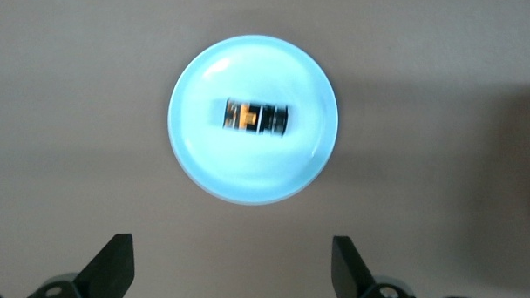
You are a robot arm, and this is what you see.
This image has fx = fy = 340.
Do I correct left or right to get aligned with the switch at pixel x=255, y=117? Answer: Right
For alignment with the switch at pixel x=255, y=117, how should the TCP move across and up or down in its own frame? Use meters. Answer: Right: 0.012 meters / up: 0.055 meters
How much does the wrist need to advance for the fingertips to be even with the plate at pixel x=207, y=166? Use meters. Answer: 0.228 meters
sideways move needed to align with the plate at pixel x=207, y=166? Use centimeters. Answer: Left: 4.3 centimeters
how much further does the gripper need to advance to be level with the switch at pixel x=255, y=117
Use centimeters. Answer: 19.3 centimeters
